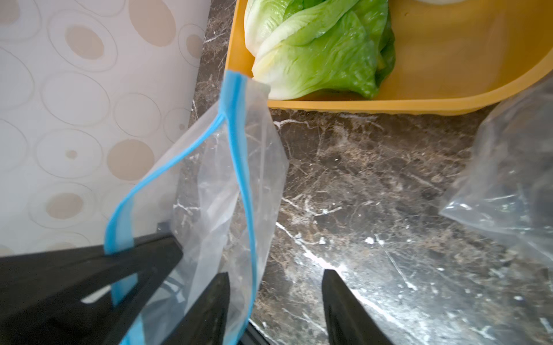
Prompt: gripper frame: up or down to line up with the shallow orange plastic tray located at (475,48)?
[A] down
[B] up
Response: B

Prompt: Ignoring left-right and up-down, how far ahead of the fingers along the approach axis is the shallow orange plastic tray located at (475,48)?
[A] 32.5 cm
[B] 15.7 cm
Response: B

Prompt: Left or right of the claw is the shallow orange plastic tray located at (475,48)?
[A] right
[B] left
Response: A

